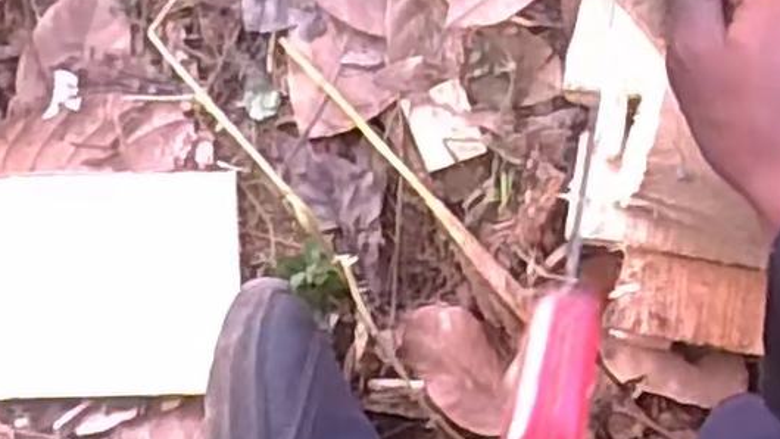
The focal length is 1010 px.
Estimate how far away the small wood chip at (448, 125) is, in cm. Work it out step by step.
Endpoints: (436, 85), (465, 161)
Physical size: about 4.1 cm
Size in pixels = sqrt((465 - 436)^2 + (161 - 85)^2) = 81 px
Distance from the camera = focal length * physical size / size in pixels = 1010 * 4.1 / 81 = 51.1 cm
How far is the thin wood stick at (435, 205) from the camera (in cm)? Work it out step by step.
Endpoints: (284, 50), (530, 313)
Physical size: about 17.9 cm
Size in pixels = sqrt((530 - 284)^2 + (313 - 50)^2) = 360 px
Distance from the camera = focal length * physical size / size in pixels = 1010 * 17.9 / 360 = 50.2 cm
